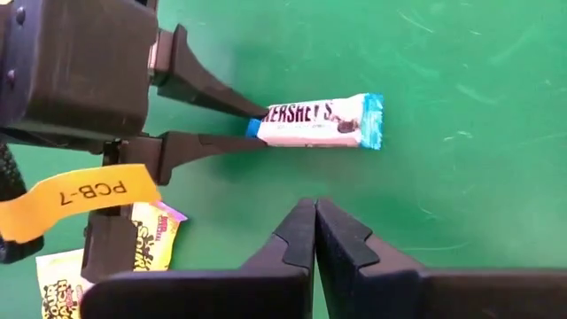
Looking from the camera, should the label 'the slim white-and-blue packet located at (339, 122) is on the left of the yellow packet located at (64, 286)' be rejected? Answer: yes
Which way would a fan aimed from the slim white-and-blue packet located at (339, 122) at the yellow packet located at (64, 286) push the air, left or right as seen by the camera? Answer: left
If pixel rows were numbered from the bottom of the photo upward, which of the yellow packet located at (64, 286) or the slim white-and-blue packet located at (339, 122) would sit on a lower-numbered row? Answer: the yellow packet
